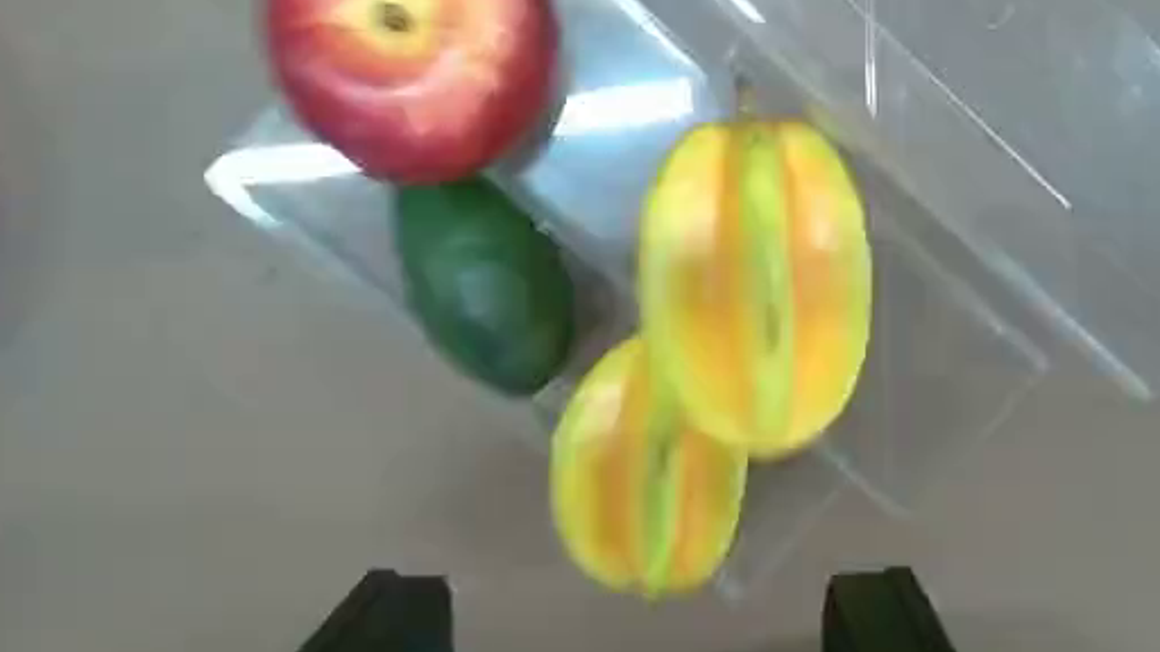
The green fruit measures 2.1 inches across.
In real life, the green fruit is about 3.4 inches long.
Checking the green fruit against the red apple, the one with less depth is the red apple.
